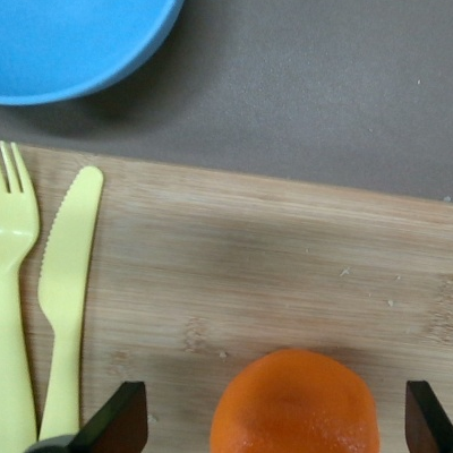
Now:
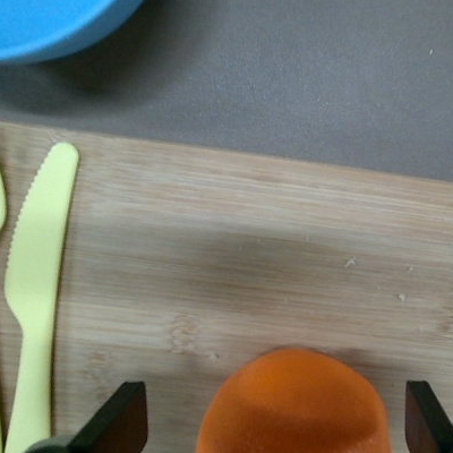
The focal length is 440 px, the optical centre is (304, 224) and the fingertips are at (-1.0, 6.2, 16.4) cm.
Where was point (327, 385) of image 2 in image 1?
[324, 381]
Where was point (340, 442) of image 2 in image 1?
[335, 430]
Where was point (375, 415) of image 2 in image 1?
[365, 406]
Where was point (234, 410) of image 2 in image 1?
[244, 402]
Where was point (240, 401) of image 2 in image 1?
[248, 394]
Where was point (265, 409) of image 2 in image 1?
[270, 401]
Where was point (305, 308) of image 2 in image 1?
[304, 312]
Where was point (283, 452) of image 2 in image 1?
[286, 438]
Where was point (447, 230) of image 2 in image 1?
[432, 243]
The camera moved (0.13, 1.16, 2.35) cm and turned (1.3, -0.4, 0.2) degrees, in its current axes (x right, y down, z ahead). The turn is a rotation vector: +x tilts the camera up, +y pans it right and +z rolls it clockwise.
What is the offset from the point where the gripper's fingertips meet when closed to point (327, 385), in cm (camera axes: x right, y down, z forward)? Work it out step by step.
In image 1: (324, 381)
Lens distortion: small
Corrected for the turn = (324, 381) rotated by (-1.3, 0.4, -0.2) degrees = (328, 392)
Parallax in y = 392 - 385 = 7 px, too small to triangulate
Depth by eye ~ 16.4 cm
Right of the camera = (x - centre x) * depth / focal length = (327 - 304) * 16.4 / 440 = 0.9 cm
Down from the camera = (y - centre y) * depth / focal length = (385 - 224) * 16.4 / 440 = 6.0 cm
Offset = (right, down, depth) - fingertips = (0.9, 6.0, 16.4) - (-1.0, 6.2, 16.4) = (1.9, -0.2, 0.0) cm
Between the fingers? yes
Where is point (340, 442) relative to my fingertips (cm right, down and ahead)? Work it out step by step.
In image 1: (335, 430)
Lens distortion: small
Corrected for the turn = (335, 430) rotated by (-1.3, 0.4, -0.2) degrees = (339, 442)
Parallax in x = 339 - 340 = -1 px, too small to triangulate
Depth by eye ~ 14.9 cm
Right of the camera = (x - centre x) * depth / focal length = (340 - 304) * 14.9 / 440 = 1.2 cm
Down from the camera = (y - centre y) * depth / focal length = (442 - 224) * 14.9 / 440 = 7.4 cm
Offset = (right, down, depth) - fingertips = (1.2, 7.4, 14.9) - (-1.0, 6.2, 16.4) = (2.2, 1.2, -1.5) cm
Between the fingers? maybe
